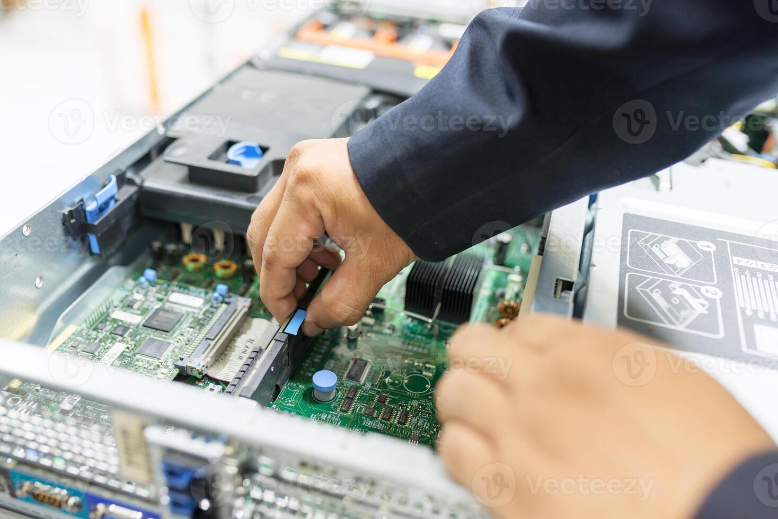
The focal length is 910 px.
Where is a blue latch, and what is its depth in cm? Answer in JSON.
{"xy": [101, 207], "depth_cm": 51.6}
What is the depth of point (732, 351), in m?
0.409
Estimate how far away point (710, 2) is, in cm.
38.5
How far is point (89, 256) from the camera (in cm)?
52.5
